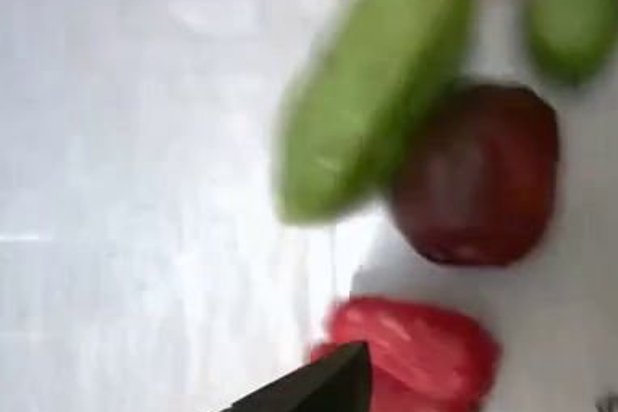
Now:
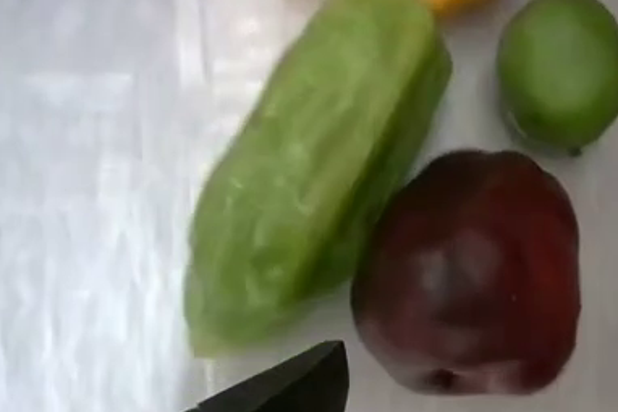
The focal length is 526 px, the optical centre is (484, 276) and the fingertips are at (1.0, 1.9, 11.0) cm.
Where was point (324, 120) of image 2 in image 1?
[374, 54]
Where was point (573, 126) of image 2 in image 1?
[572, 62]
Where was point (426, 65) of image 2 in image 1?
[456, 10]
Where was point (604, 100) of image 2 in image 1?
[598, 41]
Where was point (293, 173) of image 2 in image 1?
[347, 94]
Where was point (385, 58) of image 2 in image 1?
[424, 6]
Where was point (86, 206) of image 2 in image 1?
[217, 113]
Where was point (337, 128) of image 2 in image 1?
[383, 60]
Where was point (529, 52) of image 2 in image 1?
out of view
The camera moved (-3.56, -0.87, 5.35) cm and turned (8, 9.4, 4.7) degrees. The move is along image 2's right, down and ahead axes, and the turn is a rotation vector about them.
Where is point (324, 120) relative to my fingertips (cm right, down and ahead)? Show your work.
Same point in image 1: (374, 54)
Lens distortion: small
Without the rotation = (374, 54) rotated by (-8, -9.4, -4.7) degrees = (272, 141)
Parallax in x = 272 - 324 = -52 px
Pixels from centre = 272 - 484 = -212 px
Depth = (focal length * move right - pixels from centre * move ahead) / parallax = (526 * (-3.56) - (-212) * 5.35) / (-52) = (-1872.56 - (-1134.2)) / (-52) = -738.36 / (-52) = 14.2 cm
Right of the camera = (x - centre x) * depth / focal length = (324 - 484) * 14.2 / 526 = -4.3 cm
Down from the camera = (y - centre y) * depth / focal length = (120 - 276) * 14.2 / 526 = -4.2 cm
From the fingertips = (right, down, depth) - fingertips = (-4.3, -4.2, 14.2) - (1.0, 1.9, 11.0) = (-5.3, -6.1, 3.2) cm
Between the fingers? no
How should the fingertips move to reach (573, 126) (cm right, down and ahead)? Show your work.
Same point in image 1: (572, 62)
Lens distortion: small
Without the rotation = (572, 62) rotated by (-8, -9.4, -4.7) degrees = (469, 143)
Parallax in x = 469 - 573 = -104 px
Pixels from centre = 469 - 484 = -15 px
Depth = (focal length * move right - pixels from centre * move ahead) / parallax = (526 * (-3.56) - (-15) * 5.35) / (-104) = (-1872.56 - (-80.25)) / (-104) = -1792.31 / (-104) = 17.2 cm
Right of the camera = (x - centre x) * depth / focal length = (573 - 484) * 17.2 / 526 = 2.9 cm
Down from the camera = (y - centre y) * depth / focal length = (126 - 276) * 17.2 / 526 = -4.9 cm
From the fingertips = (right, down, depth) - fingertips = (2.9, -4.9, 17.2) - (1.0, 1.9, 11.0) = (1.9, -6.8, 6.2) cm
Between the fingers? no
